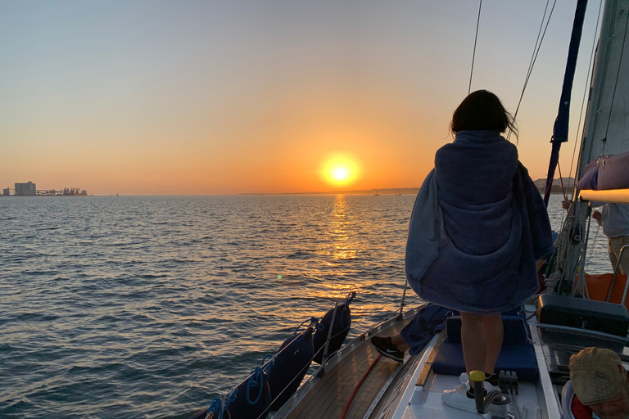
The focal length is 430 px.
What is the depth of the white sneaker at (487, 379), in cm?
262.6
